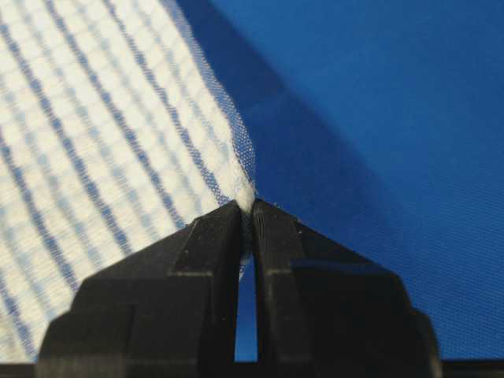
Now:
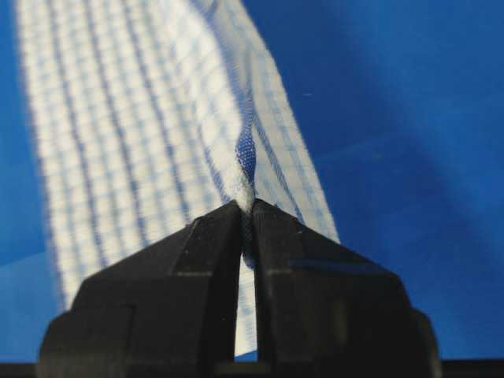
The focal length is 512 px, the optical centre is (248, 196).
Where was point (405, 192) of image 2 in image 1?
hidden
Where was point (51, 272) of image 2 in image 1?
out of view
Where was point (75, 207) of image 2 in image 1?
out of view
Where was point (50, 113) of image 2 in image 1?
out of view
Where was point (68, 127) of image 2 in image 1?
out of view
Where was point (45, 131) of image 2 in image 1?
out of view
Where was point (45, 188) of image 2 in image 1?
out of view
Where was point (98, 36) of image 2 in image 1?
out of view
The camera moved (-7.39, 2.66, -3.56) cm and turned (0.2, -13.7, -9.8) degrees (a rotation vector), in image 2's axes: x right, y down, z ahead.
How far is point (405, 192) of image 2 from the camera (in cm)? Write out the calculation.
Match in image 1: hidden, so can't triangulate
Depth ≈ 25.6 cm
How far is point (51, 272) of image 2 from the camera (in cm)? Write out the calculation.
Match in image 1: out of view, so can't triangulate
Depth ≈ 27.9 cm
